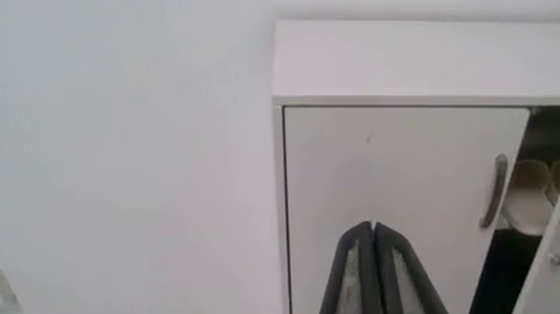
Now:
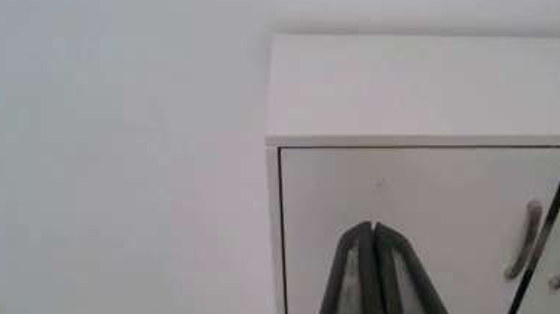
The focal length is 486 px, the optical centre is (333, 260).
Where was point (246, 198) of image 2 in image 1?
[251, 172]
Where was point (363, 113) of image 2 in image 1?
[354, 79]
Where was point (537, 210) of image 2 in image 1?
[503, 164]
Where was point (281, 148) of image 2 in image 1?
[285, 107]
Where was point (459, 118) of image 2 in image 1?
[435, 82]
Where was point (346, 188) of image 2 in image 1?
[339, 142]
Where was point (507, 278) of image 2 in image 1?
[481, 227]
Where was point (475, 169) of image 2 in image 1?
[449, 126]
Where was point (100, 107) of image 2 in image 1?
[121, 87]
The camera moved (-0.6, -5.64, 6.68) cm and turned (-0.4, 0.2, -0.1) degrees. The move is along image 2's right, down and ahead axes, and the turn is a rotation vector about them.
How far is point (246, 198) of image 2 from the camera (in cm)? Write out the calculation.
Same point in image 1: (251, 172)
Lens distortion: small
Without the rotation = (251, 172) rotated by (0.4, -0.2, 0.1) degrees = (249, 168)
Disparity in y = 168 - 198 = -30 px
Pixels from centre = 168 - 260 = -92 px
Depth = (focal length × move down - pixels from centre × move ahead) / disparity = (486 × (-5.64) - (-92) × 6.68) / (-30) = (-2741.04 - (-614.56)) / (-30) = -2126.48 / (-30) = 70.9 cm
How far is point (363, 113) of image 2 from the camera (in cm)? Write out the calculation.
Same point in image 1: (354, 79)
Lens distortion: small
Without the rotation = (354, 79) rotated by (0.4, -0.2, 0.1) degrees = (353, 75)
Disparity in y = 75 - 113 = -38 px
Pixels from centre = 75 - 260 = -185 px
Depth = (focal length × move down - pixels from centre × move ahead) / disparity = (486 × (-5.64) - (-185) × 6.68) / (-38) = (-2741.04 - (-1235.8)) / (-38) = -1505.24 / (-38) = 39.6 cm
